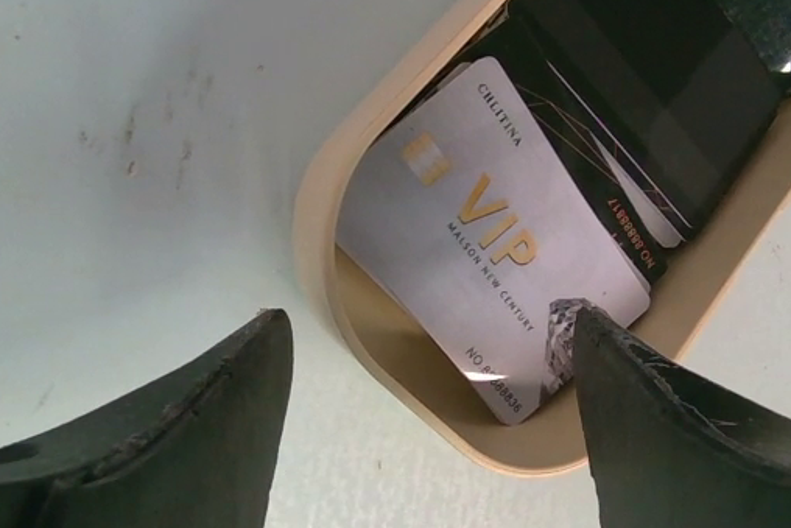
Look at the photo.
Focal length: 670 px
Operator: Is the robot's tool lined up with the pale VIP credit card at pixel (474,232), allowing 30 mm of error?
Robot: yes
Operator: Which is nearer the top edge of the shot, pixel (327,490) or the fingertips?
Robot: the fingertips
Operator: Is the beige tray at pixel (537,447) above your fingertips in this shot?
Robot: no
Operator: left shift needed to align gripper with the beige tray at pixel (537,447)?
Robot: no
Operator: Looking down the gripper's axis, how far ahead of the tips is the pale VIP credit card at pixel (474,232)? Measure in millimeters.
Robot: 28 mm
